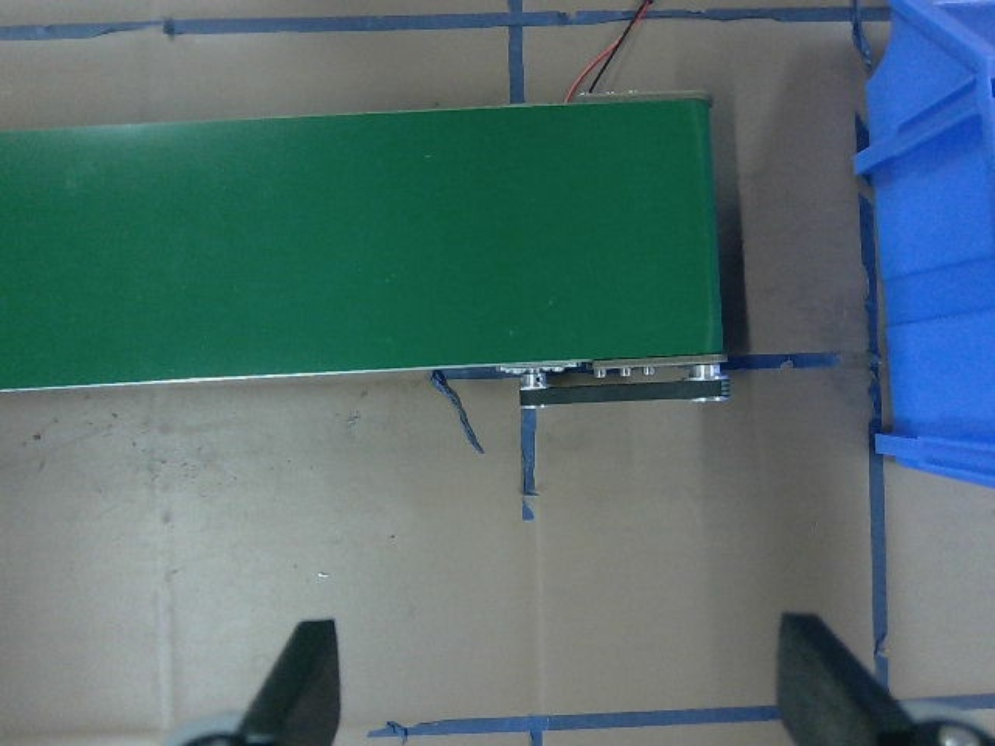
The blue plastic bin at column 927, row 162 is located 40.0 cm from the end effector's fingertips.
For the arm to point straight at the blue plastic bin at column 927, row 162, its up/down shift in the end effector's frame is 15.2 cm up.
